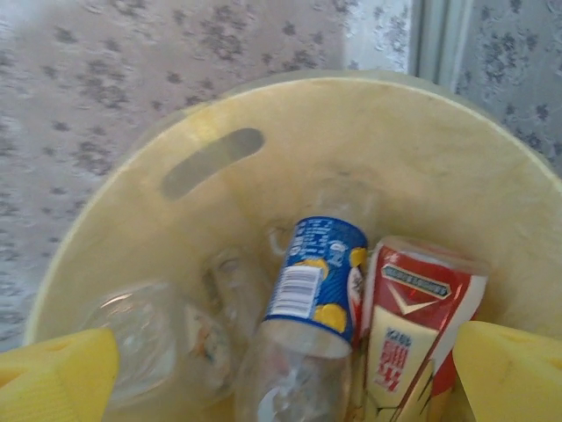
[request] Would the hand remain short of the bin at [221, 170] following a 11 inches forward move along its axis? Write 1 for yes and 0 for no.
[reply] 0
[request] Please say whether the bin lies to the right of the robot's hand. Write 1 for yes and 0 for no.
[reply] 0
